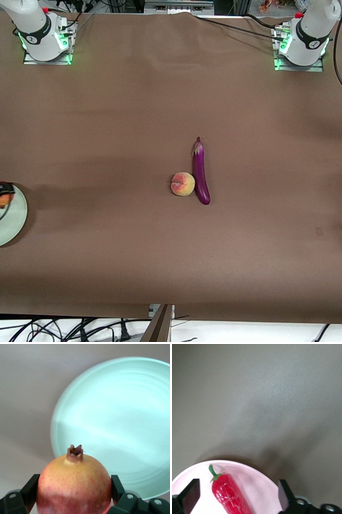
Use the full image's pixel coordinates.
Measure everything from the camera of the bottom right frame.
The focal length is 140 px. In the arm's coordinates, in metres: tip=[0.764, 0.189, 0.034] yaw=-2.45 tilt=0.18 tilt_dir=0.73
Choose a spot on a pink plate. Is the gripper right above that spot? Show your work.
Pink plate: at (262, 480)
Spot straight below the gripper: (244, 473)
Offset right in the picture ≈ 0.024 m
Offset up in the picture ≈ -0.010 m
Picture right, in the arm's axes = (cos(yaw), sin(yaw)) = (cos(-2.45), sin(-2.45)) = (-0.770, -0.638)
Picture up, in the arm's axes = (-sin(yaw), cos(yaw)) = (0.638, -0.770)
Move = offset right · picture right + offset up · picture up = 0.024 · (-0.770, -0.638) + (-0.010) · (0.638, -0.770) = (-0.025, -0.008) m
New position = tip + move = (0.764, 0.189) + (-0.025, -0.008) = (0.739, 0.181) m
Distance to move = √((-0.025)² + (-0.008)²) = 0.026 m
Lined up (within 0.02 m)? 0.026 ≥ 0.02, so no
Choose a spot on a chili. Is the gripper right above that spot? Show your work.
Chili: at (229, 494)
Spot straight below the gripper: (244, 473)
Offset right in the picture ≈ -0.018 m
Offset up in the picture ≈ -0.025 m
Picture right, in the arm's axes = (cos(yaw), sin(yaw)) = (cos(-2.45), sin(-2.45)) = (-0.770, -0.638)
Picture up, in the arm's axes = (-sin(yaw), cos(yaw)) = (0.638, -0.770)
Move = offset right · picture right + offset up · picture up = -0.018 · (-0.770, -0.638) + (-0.025) · (0.638, -0.770) = (-0.002, 0.031) m
New position = tip + move = (0.764, 0.189) + (-0.002, 0.031) = (0.762, 0.220) m
Distance to move = √((-0.002)² + 0.031²) = 0.031 m
Lined up (within 0.02 m)? 0.031 ≥ 0.02, so no
